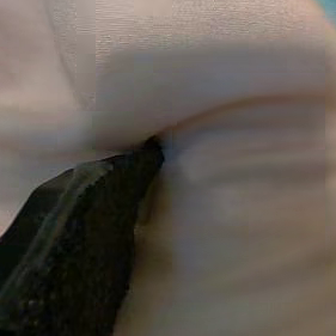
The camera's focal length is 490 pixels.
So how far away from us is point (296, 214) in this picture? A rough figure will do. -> 9 cm
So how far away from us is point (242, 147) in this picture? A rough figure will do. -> 9 cm
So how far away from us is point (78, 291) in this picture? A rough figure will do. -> 8 cm
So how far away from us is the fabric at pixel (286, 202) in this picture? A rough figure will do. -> 9 cm
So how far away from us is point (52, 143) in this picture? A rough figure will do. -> 10 cm
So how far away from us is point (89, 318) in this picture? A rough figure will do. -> 8 cm
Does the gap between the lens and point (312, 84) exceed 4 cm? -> Yes
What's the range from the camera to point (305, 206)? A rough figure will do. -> 9 cm
